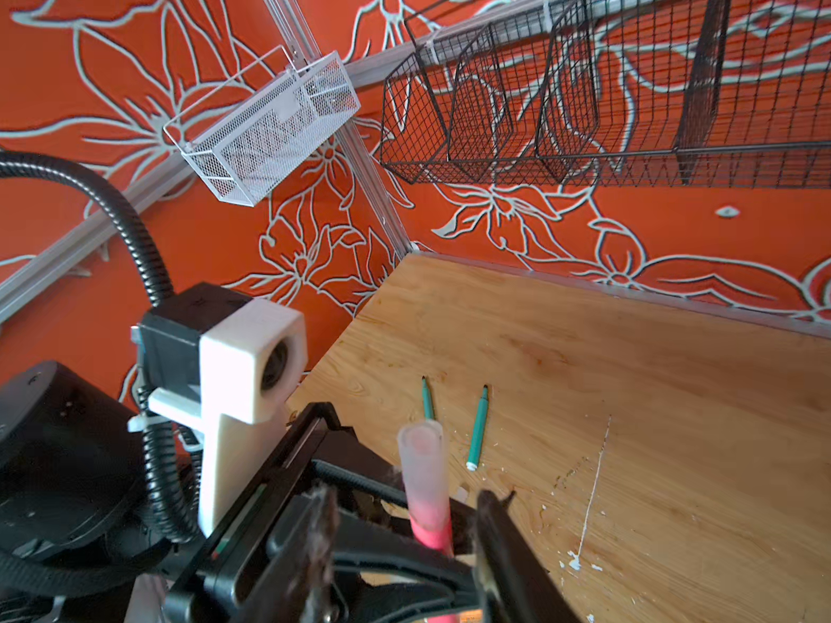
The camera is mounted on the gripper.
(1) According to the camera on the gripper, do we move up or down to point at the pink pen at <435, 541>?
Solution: Down
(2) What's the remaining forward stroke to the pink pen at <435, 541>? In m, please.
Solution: Roughly 0.017m
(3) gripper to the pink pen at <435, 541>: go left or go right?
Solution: Right
